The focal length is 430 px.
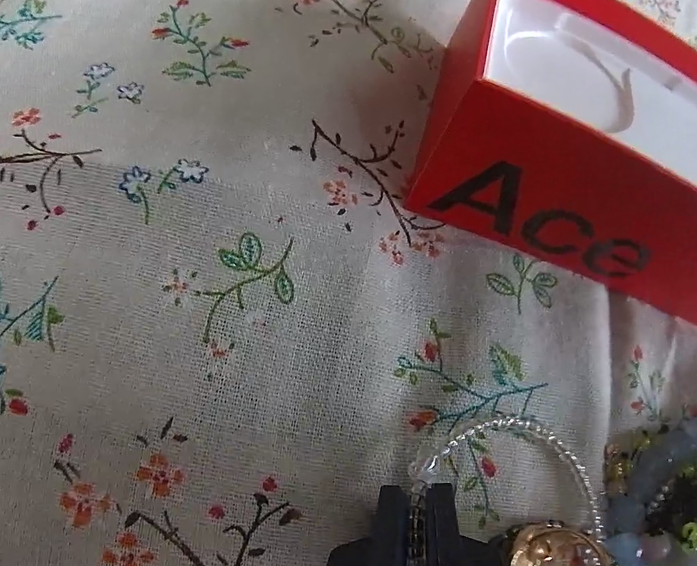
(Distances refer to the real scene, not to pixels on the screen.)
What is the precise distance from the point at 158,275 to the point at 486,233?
99 mm

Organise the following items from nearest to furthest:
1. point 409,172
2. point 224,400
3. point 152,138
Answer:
point 224,400 < point 152,138 < point 409,172

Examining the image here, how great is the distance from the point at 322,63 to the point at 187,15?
0.057 meters

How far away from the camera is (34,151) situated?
0.128 metres

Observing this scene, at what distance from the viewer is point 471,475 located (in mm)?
124

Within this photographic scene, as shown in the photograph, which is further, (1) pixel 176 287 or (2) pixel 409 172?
(2) pixel 409 172

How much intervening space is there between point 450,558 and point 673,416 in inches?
4.66

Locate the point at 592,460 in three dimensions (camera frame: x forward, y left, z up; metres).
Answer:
(0.135, -0.073, -0.053)

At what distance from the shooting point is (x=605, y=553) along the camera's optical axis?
0.121 meters

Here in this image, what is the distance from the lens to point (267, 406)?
0.120 metres

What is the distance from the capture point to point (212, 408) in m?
0.115

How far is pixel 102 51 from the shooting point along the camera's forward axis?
151 mm

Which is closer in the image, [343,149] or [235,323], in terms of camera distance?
[235,323]

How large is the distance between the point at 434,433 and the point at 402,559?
0.151 ft

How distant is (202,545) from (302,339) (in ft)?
0.185

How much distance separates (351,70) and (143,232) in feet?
0.306

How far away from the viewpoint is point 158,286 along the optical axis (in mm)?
123

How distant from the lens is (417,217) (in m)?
0.157

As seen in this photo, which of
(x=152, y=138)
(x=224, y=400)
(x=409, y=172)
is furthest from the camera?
(x=409, y=172)

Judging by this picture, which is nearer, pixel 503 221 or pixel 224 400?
pixel 224 400

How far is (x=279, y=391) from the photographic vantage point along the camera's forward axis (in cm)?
12.2

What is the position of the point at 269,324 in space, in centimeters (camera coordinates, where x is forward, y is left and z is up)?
(12.8, 2.0, -1.0)

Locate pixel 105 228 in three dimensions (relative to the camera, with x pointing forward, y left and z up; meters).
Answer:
(0.124, 0.065, 0.016)
